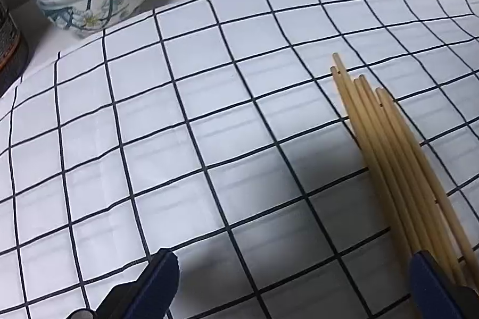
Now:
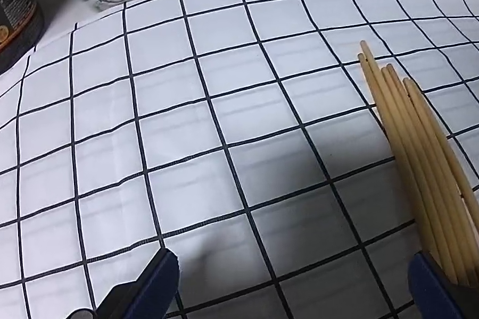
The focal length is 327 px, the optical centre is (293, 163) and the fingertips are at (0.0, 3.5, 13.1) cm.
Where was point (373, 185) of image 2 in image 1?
[348, 197]
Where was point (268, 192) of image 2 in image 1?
[247, 209]
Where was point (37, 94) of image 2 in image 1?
[27, 125]
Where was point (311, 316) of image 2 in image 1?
out of view
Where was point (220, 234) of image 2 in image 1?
[203, 252]
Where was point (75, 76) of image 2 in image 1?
[61, 106]
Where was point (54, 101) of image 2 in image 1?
[43, 131]
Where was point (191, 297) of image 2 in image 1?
[180, 312]
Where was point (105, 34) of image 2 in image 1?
[86, 62]
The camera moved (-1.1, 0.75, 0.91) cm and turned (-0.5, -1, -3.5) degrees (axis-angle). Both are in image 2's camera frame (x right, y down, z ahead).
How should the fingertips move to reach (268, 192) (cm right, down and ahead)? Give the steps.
Match in image 1: (247, 209)
Lens distortion: small
Without the rotation = (247, 209) rotated by (0.5, 1, 3.5) degrees = (250, 203)
Parallax in x = 250 - 268 = -18 px
Pixels from centre = 250 - 293 = -43 px
Depth = (focal length × move right - pixels from centre × move ahead) / parallax = (327 × (-1.1) - (-43) × 0.91) / (-18) = (-359.7 - (-39.13)) / (-18) = -320.57 / (-18) = 17.8 cm
Right of the camera = (x - centre x) × depth / focal length = (268 - 293) × 17.8 / 327 = -1.4 cm
Down from the camera = (y - centre y) × depth / focal length = (192 - 163) × 17.8 / 327 = 1.6 cm
Offset = (right, down, depth) - fingertips = (-1.4, 1.6, 17.8) - (0.0, 3.5, 13.1) = (-1.4, -1.9, 4.7) cm
Is that point where the fingertips would close? no
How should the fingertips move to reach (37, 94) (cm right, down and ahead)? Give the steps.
Match in image 1: (27, 125)
Lens distortion: too large to triangulate
Depth ≈ 18.2 cm
Right of the camera ≈ -18.8 cm
Down from the camera ≈ -5.1 cm
Offset = (right, down, depth) - fingertips = (-18.8, -5.1, 18.2) - (0.0, 3.5, 13.1) = (-18.8, -8.6, 5.1) cm
Is that point where the fingertips would close? no
